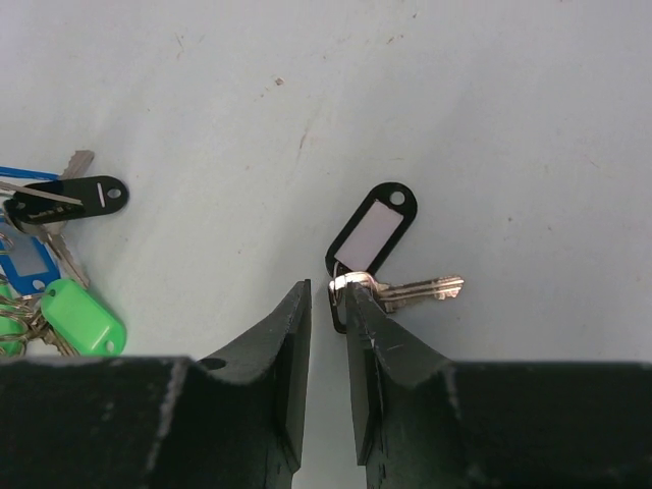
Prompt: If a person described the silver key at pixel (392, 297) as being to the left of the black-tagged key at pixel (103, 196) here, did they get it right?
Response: No

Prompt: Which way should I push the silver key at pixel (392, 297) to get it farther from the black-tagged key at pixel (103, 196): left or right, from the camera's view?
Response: Right

